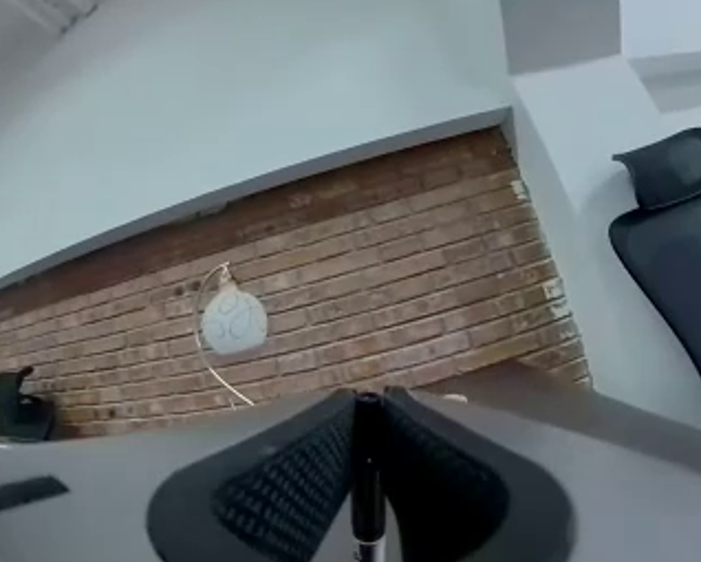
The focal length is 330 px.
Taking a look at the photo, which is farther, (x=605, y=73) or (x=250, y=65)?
(x=250, y=65)

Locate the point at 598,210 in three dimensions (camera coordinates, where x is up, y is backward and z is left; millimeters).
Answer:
(154, -663, -596)

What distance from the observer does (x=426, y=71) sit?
839 millimetres

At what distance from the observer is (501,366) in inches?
32.17

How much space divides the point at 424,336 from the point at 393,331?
0.281 ft

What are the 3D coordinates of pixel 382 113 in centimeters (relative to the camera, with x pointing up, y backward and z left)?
(46.7, -84.8, -8.6)

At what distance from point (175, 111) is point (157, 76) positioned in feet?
0.778

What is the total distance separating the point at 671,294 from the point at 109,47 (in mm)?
2151

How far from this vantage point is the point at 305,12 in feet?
3.093

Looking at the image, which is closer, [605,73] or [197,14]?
[605,73]

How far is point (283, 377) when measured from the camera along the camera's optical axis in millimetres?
959

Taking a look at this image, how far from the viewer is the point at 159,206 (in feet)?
3.085

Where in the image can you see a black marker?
(369, 552)

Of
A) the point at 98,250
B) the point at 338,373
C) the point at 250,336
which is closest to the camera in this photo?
the point at 250,336

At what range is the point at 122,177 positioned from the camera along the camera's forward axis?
0.985m

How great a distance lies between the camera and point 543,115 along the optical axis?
0.711 metres

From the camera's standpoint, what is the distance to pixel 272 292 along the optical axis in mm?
995

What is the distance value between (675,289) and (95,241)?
1608mm
